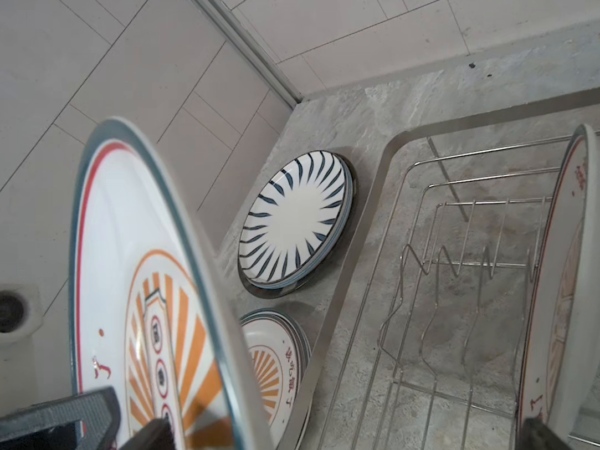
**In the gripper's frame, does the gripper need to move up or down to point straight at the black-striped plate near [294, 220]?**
down

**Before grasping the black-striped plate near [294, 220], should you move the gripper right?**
no

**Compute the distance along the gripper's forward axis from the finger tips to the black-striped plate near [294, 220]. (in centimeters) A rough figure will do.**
42 centimeters

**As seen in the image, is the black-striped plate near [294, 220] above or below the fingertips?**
above

